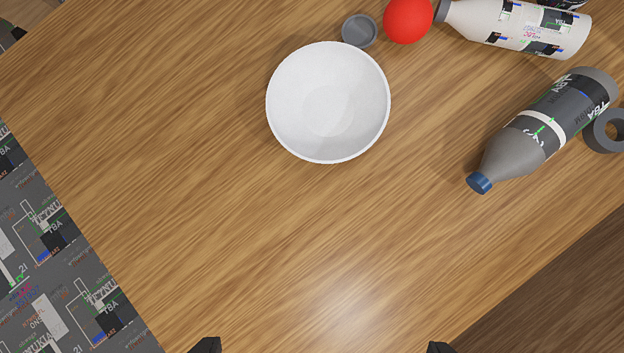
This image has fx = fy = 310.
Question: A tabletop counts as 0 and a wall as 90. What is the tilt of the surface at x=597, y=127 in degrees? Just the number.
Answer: 1

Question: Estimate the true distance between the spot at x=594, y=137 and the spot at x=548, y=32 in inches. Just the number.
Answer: 6.0

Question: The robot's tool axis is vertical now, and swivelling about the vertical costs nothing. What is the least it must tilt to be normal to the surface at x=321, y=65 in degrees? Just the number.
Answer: 42

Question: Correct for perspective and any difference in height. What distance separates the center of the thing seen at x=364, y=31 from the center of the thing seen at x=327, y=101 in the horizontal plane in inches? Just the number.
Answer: 4.9

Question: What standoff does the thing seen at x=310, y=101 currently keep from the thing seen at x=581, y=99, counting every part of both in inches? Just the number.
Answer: 5.0

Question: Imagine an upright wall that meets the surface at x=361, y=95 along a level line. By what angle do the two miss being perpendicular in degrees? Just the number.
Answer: 36

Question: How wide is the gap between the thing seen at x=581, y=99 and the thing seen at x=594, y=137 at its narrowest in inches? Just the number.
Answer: 0.3

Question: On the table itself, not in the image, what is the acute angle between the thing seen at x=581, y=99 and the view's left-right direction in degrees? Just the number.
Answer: 41

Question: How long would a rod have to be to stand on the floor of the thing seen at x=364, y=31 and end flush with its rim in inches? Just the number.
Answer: 0.3

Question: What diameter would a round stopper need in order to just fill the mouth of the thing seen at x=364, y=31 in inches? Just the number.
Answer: 1.8

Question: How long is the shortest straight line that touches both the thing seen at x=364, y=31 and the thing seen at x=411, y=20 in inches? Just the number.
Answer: 0.4

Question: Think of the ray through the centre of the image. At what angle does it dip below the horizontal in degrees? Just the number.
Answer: 84

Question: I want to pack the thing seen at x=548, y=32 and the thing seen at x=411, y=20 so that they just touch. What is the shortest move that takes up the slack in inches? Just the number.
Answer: 0.2

